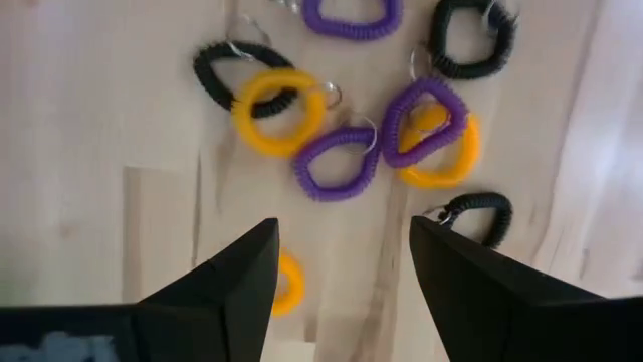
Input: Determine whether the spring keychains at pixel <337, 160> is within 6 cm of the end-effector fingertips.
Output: nope
